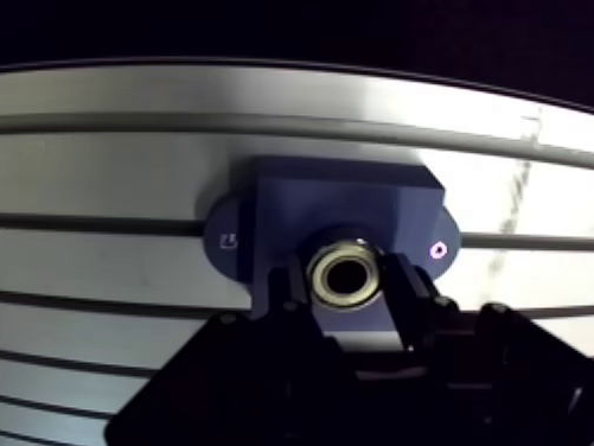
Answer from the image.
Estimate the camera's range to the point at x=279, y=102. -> 17.9 cm
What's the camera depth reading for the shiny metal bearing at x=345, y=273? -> 18.0 cm
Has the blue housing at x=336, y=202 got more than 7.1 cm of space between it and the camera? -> yes
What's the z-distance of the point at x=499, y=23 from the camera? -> 17.1 cm
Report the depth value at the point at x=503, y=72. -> 18.2 cm
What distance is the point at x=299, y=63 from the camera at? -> 17.5 cm
